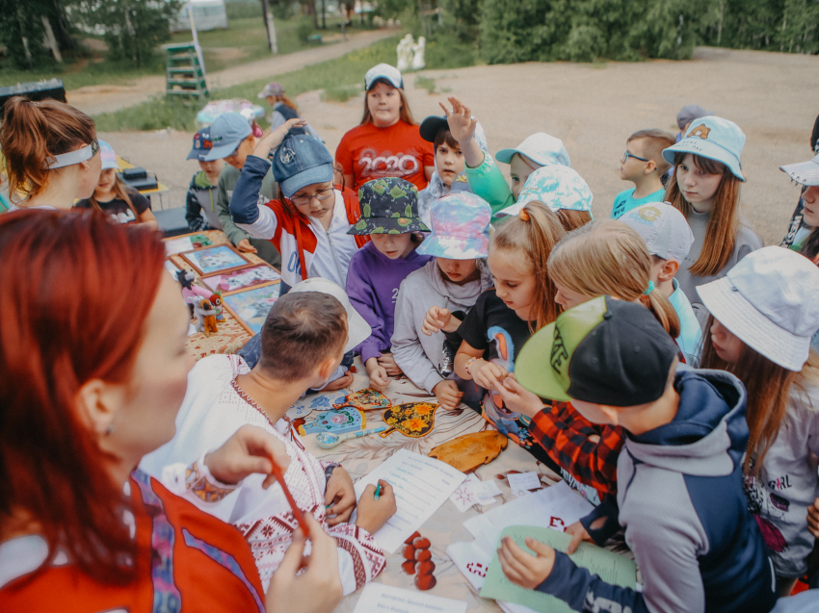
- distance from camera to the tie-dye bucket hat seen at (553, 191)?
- 61.1in, roughly.
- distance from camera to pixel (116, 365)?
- 24.4in, roughly.
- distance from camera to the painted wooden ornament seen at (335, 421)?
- 53.7in, roughly.
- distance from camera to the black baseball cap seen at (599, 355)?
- 31.8in, roughly.
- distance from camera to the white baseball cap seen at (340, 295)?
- 50.5in, roughly.
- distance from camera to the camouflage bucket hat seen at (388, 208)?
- 64.1in, roughly.
